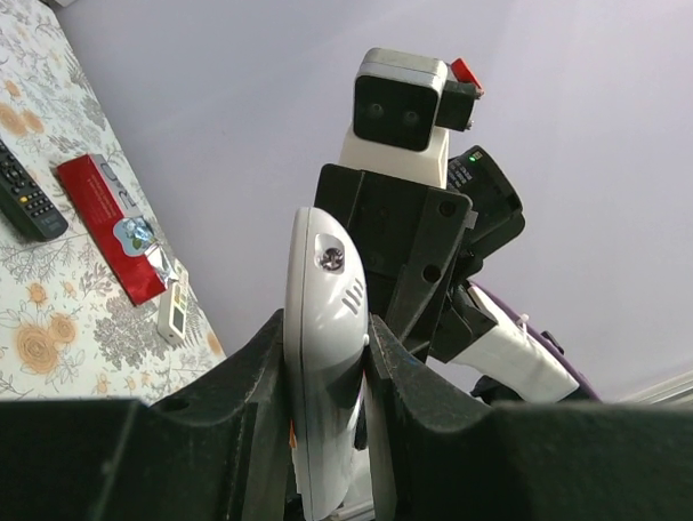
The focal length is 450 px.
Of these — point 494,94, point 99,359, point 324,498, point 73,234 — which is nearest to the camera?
point 324,498

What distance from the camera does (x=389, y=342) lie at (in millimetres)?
113

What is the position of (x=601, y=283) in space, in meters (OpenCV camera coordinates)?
(0.445, 0.041, 0.788)

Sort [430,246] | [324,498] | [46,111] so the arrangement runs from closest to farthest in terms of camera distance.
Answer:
1. [324,498]
2. [430,246]
3. [46,111]

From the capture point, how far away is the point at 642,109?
0.746 m

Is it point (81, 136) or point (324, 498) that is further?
point (81, 136)

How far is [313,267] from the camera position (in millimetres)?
107

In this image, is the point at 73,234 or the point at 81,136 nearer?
the point at 73,234

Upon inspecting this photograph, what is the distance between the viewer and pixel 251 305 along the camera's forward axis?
789 mm

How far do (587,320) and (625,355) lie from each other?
9.7cm

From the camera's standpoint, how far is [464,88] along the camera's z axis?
0.706ft

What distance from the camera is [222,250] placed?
0.777 m

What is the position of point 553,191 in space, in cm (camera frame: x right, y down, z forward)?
(35.0, -11.7, 76.7)

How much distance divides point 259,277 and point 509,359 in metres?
0.479

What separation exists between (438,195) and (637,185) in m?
0.713

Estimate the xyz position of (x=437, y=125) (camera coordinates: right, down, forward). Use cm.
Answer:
(4.6, -6.8, 22.8)

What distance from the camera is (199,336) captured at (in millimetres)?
682

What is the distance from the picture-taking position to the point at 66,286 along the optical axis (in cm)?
43.5

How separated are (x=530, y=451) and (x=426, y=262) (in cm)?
17.8

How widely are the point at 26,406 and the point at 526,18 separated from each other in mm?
867

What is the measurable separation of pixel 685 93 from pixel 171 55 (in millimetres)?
849

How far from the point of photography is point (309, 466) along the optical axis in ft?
0.415

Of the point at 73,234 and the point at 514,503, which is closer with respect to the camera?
the point at 514,503
